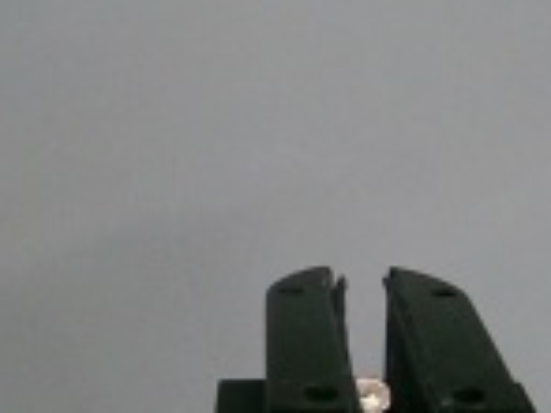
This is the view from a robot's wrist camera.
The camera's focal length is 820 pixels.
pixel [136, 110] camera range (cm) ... 17.8
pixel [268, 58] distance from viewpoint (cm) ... 19.3
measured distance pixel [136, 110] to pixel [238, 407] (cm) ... 10.2
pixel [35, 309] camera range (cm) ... 15.0
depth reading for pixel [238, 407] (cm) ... 9.0
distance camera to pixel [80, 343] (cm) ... 14.8
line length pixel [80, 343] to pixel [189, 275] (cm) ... 2.5
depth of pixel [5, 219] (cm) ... 15.9
